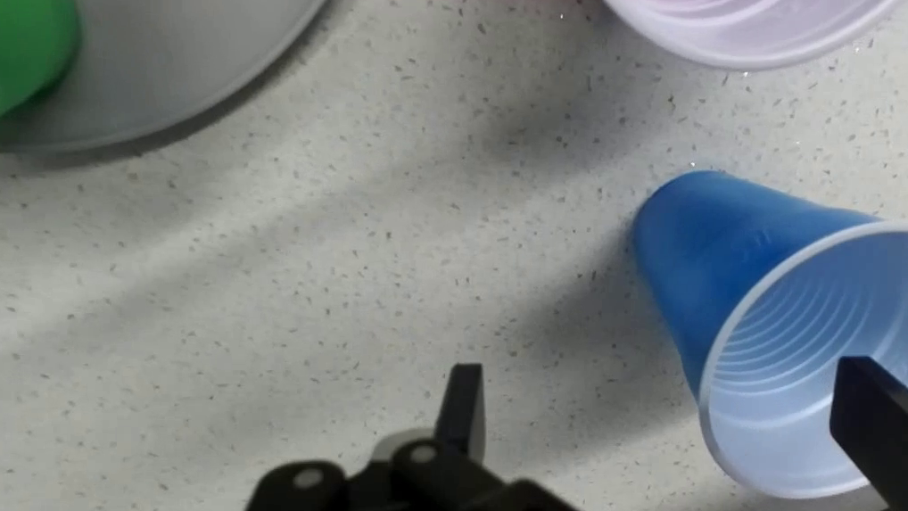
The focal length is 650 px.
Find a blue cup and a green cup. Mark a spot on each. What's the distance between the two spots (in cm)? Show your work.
Blue cup: pixel (750, 247), depth ~ 18.8 cm
Green cup: pixel (17, 31), depth ~ 17.3 cm
Gap across the image ~ 20.8 cm
Depth gap = 18.8 - 17.3 = 1.5 cm
Distance = sqrt(gap across the image**2 + depth gap**2) = sqrt(20.8**2 + 1.5**2) = 20.9 cm
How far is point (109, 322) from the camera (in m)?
0.267
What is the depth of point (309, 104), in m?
0.240
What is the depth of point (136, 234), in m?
0.252
